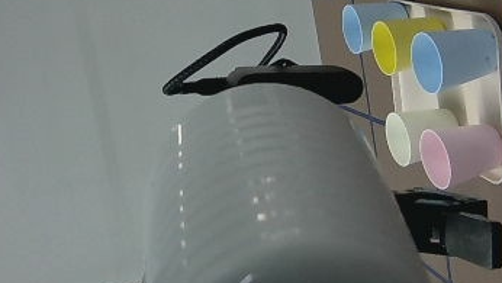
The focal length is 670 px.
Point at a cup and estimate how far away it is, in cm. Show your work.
Position in the image: (459, 154)
Edges: (459, 126), (465, 180)
Size in the image = √((465 - 459)² + (180 - 126)²) = 54 px
True size ≈ 6.6 cm
Depth = focal length · true size / size in the image = 670 · 6.6 / 54 = 81.9 cm
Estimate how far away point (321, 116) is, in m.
0.174
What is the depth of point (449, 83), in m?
0.795
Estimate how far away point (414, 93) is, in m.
1.054
